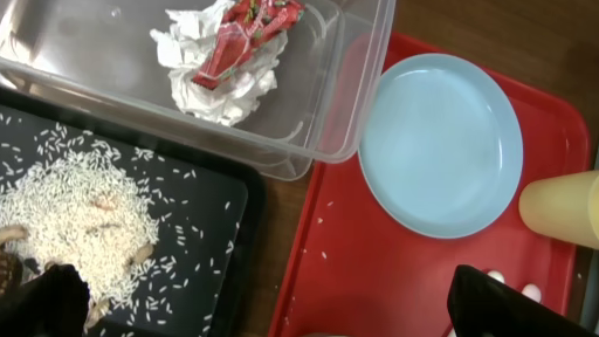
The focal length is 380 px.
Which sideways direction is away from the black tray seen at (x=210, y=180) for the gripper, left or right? right
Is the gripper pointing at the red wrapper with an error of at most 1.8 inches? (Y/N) Y
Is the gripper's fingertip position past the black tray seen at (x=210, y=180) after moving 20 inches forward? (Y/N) Y
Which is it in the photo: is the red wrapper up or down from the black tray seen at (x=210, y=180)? up
